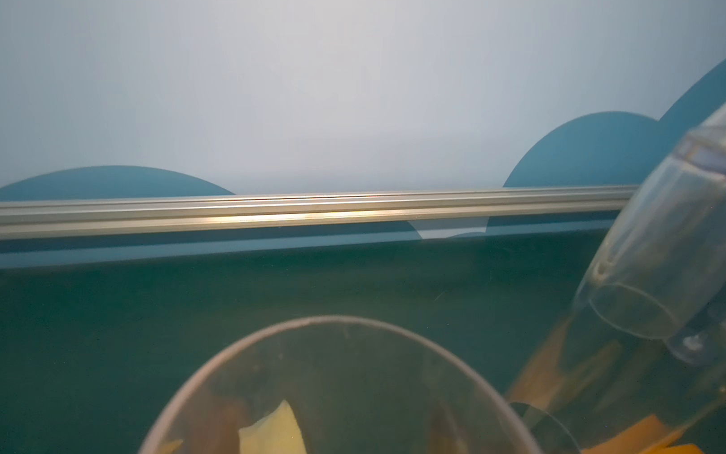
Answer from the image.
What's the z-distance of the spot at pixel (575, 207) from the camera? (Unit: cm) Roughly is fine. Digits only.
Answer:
51
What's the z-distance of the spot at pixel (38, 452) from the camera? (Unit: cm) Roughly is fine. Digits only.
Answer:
18
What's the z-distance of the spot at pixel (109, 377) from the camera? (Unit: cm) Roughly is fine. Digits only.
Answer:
23
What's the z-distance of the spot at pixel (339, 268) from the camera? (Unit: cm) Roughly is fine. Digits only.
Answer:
40
